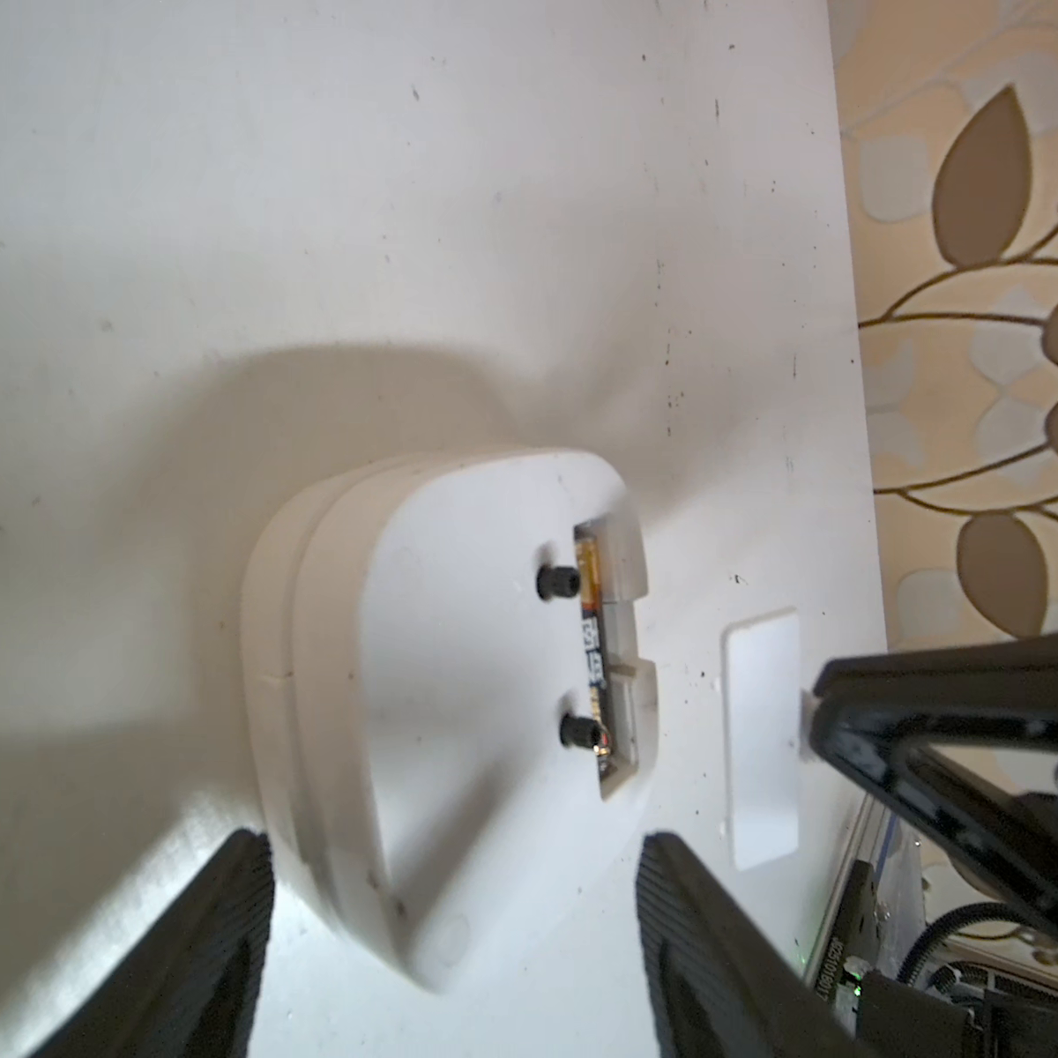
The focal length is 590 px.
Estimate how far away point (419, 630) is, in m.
0.101
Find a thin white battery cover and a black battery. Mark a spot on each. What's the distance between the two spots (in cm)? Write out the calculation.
Thin white battery cover: pixel (758, 733), depth: about 29.6 cm
Black battery: pixel (595, 641), depth: about 14.5 cm
Gap across the image: about 13.7 cm
Depth gap = 29.6 - 14.5 = 15.1 cm
Total distance = sqrt(gap across the image^2 + depth gap^2) = sqrt(13.7^2 + 15.1^2) = 20.4 cm
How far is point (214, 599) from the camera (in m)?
0.106
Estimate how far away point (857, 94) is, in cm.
47.0
